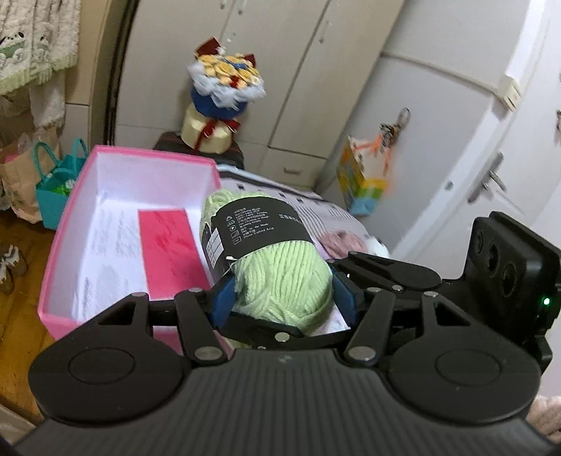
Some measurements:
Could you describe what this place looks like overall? It looks like a lived-in room with pale cupboard doors at the back and a wooden floor showing on the left. Various belongings are set around, and a black gripper reaches into the middle of the view.
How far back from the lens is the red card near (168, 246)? 38 centimetres
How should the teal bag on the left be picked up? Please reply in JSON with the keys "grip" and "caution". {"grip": "lift it by its handles", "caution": "keep it upright so nothing inside falls out"}
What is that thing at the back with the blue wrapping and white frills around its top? It looks like a bouquet with yellowish flowers, standing on a round cream-coloured base with a dark red ribbon.
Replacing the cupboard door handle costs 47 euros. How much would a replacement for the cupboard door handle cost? 47 euros
